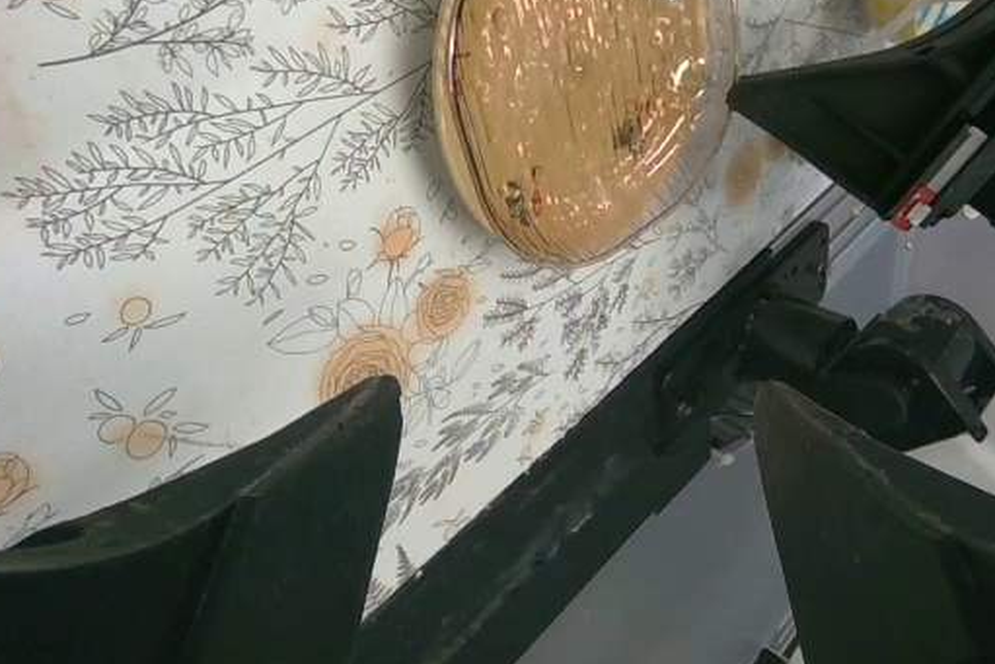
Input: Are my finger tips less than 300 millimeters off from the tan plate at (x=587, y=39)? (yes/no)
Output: yes
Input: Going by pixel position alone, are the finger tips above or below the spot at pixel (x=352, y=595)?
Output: above
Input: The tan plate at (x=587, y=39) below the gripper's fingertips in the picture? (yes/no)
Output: no
